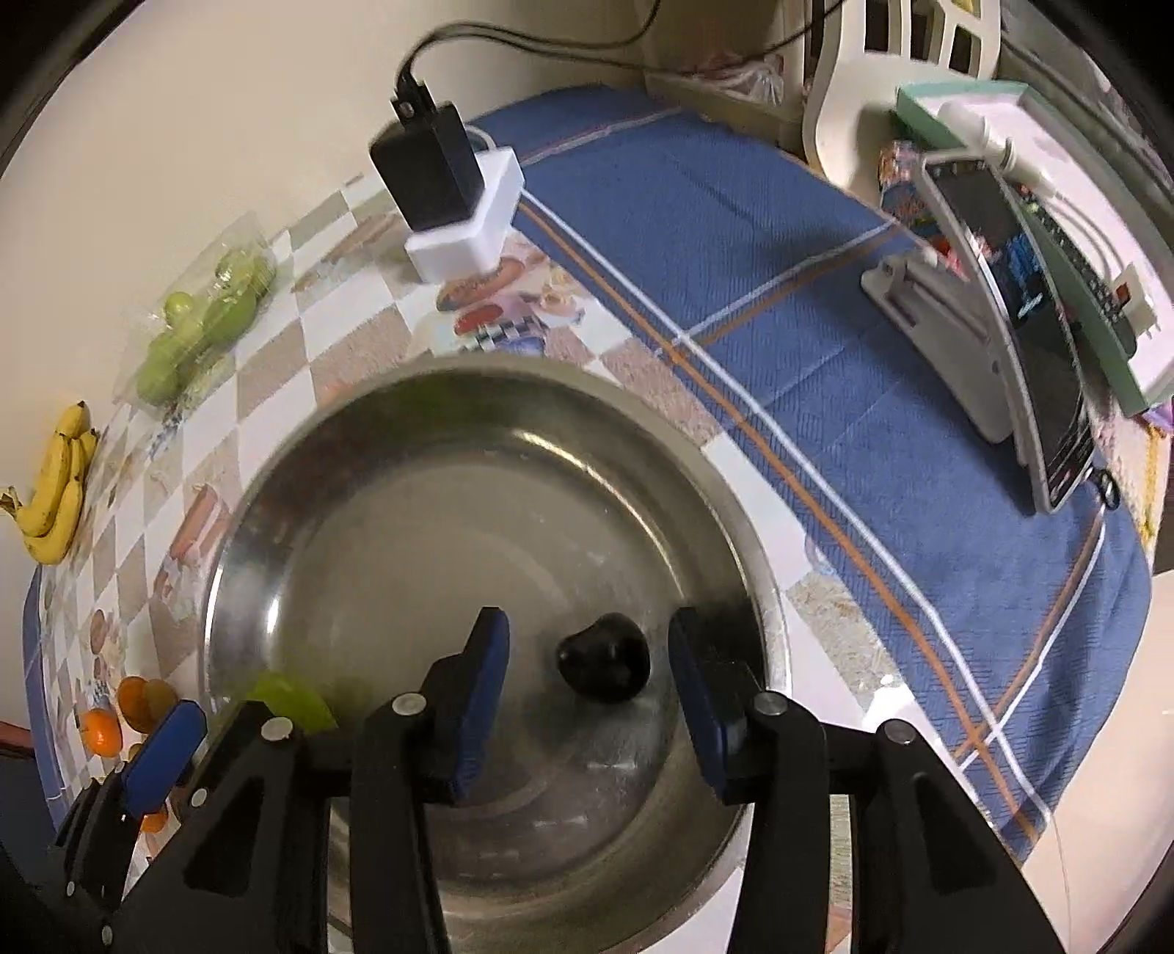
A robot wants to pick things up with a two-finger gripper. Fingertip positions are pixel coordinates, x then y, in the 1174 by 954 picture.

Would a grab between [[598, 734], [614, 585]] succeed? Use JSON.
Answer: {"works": true}

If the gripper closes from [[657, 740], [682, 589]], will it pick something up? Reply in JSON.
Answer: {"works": false, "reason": "slips"}

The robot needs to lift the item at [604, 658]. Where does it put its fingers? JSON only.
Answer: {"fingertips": [[605, 588], [608, 733]]}

